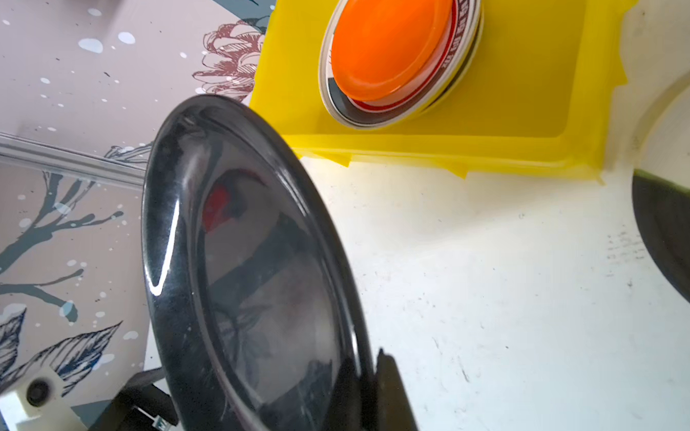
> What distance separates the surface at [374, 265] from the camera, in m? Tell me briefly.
The range from the camera to the surface at [374, 265] is 0.358 m.
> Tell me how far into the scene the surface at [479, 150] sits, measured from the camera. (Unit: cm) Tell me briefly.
The z-distance from the camera to the surface at [479, 150] is 18.6 cm.
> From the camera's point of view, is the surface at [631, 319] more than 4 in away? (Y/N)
Y.
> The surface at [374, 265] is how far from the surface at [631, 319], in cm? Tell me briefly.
From the surface at [631, 319] to the surface at [374, 265] it is 21.0 cm.
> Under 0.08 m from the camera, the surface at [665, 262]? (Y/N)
N.
